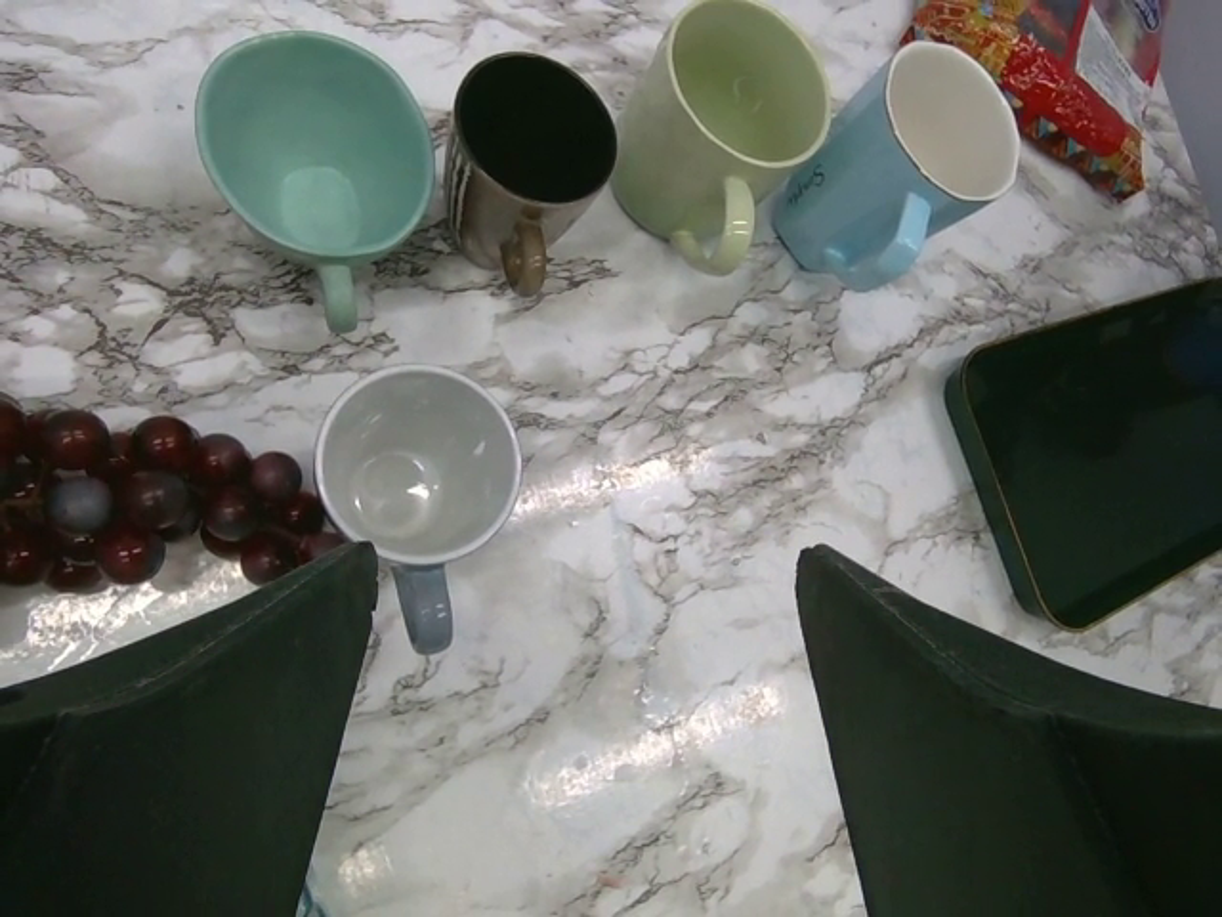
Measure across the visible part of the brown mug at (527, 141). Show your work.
True size ≈ 9.0 cm
Edge pixels: (461, 250), (571, 71)
Size in the image = √((571 − 461)² + (250 − 71)²) = 210 px
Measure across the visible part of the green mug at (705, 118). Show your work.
True size ≈ 7.9 cm
Edge pixels: (643, 76), (787, 174)
Size in the image = √((787 − 643)² + (174 − 76)²) = 174 px
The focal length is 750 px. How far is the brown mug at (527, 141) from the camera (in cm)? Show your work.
Depth = focal length × true size / size in the image = 750 × 9.0 / 210 = 32.1 cm
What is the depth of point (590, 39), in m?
0.418
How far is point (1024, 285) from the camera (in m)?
0.514
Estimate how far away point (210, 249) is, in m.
0.323
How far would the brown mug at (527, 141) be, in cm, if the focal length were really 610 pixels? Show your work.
Depth = focal length × true size / size in the image = 610 × 9.0 / 210 = 26.1 cm
